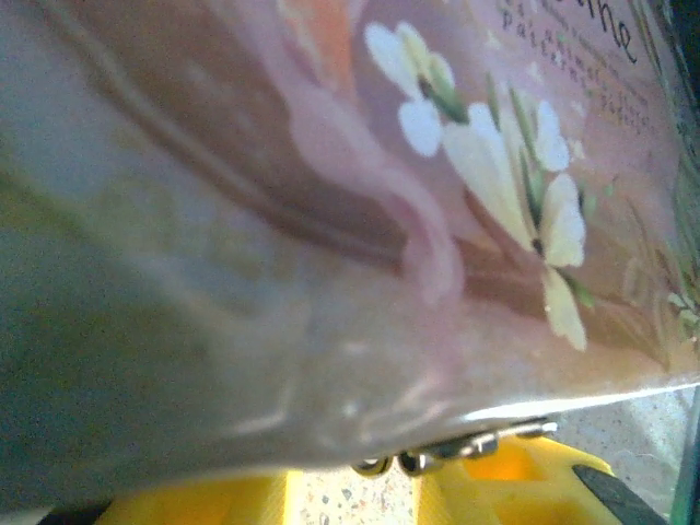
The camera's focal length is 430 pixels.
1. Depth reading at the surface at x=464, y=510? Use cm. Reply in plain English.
Roughly 5.2 centimetres.
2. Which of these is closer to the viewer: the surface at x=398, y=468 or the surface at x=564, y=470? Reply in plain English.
The surface at x=564, y=470, by the look of it.
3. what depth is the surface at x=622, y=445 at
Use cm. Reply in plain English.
The camera is 25.1 centimetres from the surface at x=622, y=445.
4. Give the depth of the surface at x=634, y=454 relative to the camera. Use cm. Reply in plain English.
Estimated at 26.0 centimetres.
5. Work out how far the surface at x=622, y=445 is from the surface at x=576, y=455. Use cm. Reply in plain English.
It's about 24.0 centimetres.
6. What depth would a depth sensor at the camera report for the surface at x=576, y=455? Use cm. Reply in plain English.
6.5 centimetres or so.
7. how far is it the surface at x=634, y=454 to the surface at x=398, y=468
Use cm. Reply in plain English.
Just about 20.7 centimetres.
